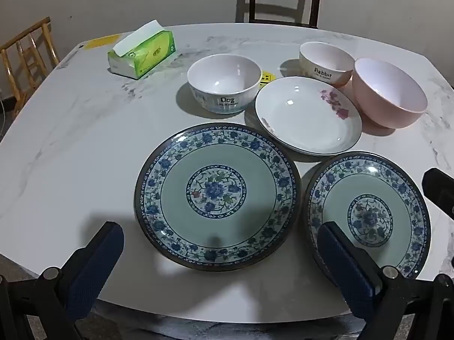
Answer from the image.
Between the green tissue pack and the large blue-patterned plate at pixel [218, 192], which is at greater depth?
The green tissue pack.
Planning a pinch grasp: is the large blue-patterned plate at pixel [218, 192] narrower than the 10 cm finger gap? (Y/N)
N.
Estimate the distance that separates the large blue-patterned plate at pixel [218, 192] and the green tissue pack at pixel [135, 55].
About 33.5 cm.
